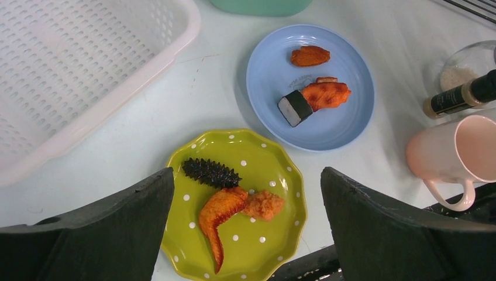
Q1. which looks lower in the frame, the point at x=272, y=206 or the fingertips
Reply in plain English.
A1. The point at x=272, y=206 is lower in the frame.

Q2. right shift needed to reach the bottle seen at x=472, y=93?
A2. yes

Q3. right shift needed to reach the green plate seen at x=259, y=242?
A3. yes

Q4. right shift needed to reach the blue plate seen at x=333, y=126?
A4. yes

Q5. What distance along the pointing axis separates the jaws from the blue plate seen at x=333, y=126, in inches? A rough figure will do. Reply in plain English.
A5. The approach depth from the fingertips to the blue plate seen at x=333, y=126 is about 7 in.

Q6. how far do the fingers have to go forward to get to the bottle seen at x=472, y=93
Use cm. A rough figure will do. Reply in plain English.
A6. The bottle seen at x=472, y=93 lies ahead of the gripper tips, along the gripper axis, by 19 cm.

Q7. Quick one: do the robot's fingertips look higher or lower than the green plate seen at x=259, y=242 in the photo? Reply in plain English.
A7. The robot's fingertips are higher in the photo.

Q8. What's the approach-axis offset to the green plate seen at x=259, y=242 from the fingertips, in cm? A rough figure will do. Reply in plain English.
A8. Depth-wise, along the approach, the green plate seen at x=259, y=242 lies in front of the fingers by 3 cm.

